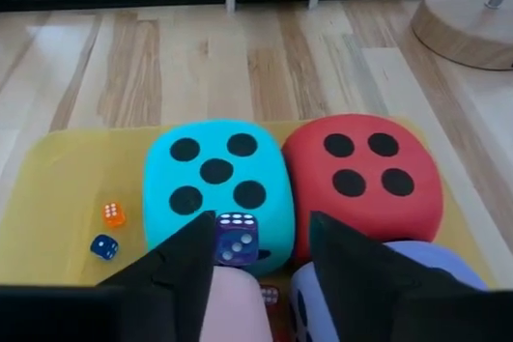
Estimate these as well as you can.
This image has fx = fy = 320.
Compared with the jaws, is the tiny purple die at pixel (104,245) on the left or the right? That's left.
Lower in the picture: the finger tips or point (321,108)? In the picture, the finger tips appear lower than point (321,108).
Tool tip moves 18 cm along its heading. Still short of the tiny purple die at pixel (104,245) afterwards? No
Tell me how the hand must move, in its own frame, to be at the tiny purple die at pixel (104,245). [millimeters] In the gripper's frame, the offset from the fingertips to the tiny purple die at pixel (104,245) is 100 mm to the left, 71 mm down and 89 mm forward.
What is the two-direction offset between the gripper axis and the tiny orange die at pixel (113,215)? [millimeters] To center the tiny orange die at pixel (113,215) on the tool axis, the gripper moves 99 mm to the left and 57 mm down.
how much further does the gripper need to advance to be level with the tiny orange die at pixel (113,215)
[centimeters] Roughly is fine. Approx. 11 cm.
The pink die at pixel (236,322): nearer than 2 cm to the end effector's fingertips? No
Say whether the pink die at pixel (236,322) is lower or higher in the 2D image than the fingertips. The pink die at pixel (236,322) is lower in the 2D image.
